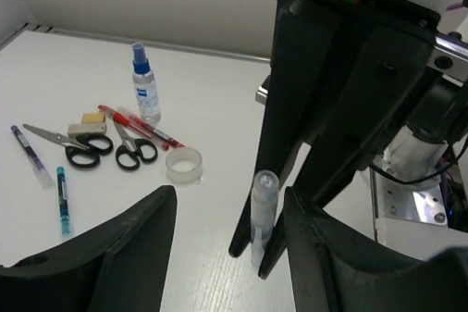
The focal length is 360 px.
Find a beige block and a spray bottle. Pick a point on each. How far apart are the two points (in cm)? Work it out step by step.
Beige block: pixel (87, 128), depth ~ 54.0 cm
Spray bottle: pixel (143, 89), depth ~ 52.2 cm
Gap across the image ~ 10.6 cm
Depth gap = 54.0 - 52.2 = 1.8 cm
Straight-line distance = sqrt(gap across the image**2 + depth gap**2) = sqrt(10.6**2 + 1.8**2) = 10.8 cm
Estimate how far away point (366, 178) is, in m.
0.512
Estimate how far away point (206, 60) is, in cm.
69.8
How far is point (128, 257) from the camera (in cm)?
8.7
